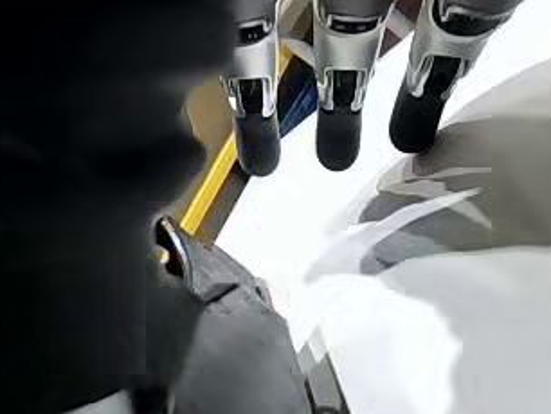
Operator: Using depth, how far is pixel [467, 204] from pixel [341, 35]?
a. 1.7 inches
b. 3.2 inches
c. 0.9 inches
d. 5.8 inches
Robot: a. 1.7 inches
Operator: Along the viewing direction, how far away is pixel [225, 362]?
a. 10.1 inches
b. 6.0 inches
c. 3.5 inches
Robot: c. 3.5 inches
Operator: Checking: how far is pixel [24, 407] from my camera right now?
a. 4.2 inches
b. 2.4 inches
Robot: b. 2.4 inches
Operator: Could you work out the distance between pixel [24, 407] and pixel [519, 162]?
a. 2.0 inches
b. 6.9 inches
c. 3.7 inches
Robot: c. 3.7 inches
Operator: Compute the norm of the vector from pixel [225, 362] to pixel [490, 391].
a. 1.7 inches
b. 1.0 inches
c. 2.7 inches
Robot: a. 1.7 inches
Operator: Find out if pixel [490, 391] is farther than 8 inches from the camera
a. Yes
b. No
Robot: b. No
